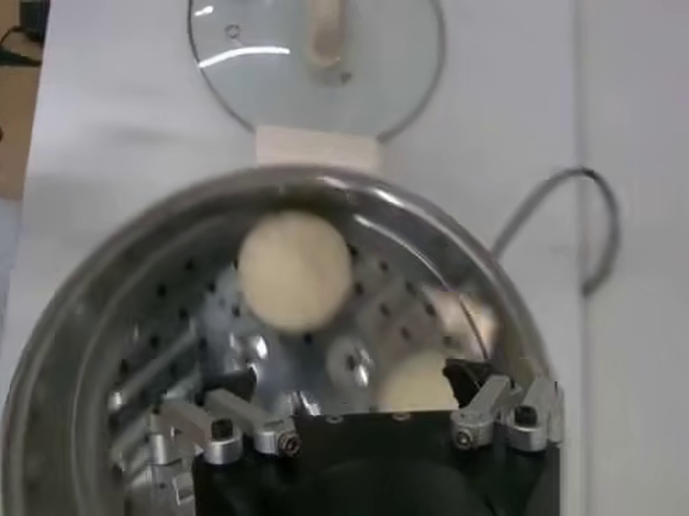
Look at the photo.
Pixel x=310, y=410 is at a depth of 0.311 m.
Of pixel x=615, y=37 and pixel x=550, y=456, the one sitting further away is pixel x=615, y=37.
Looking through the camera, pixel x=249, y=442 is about 0.149 m away.
